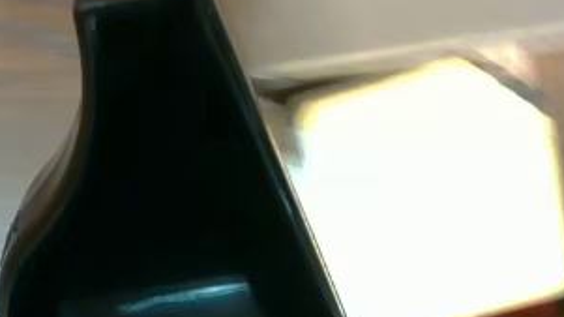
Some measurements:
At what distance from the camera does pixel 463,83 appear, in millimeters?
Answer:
about 195 mm
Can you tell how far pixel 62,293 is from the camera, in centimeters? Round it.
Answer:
about 7 cm
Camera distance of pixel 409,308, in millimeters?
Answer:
about 194 mm
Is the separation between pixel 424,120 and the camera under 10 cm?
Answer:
no
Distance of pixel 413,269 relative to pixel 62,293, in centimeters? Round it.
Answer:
about 14 cm
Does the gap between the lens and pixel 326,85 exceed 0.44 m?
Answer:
no
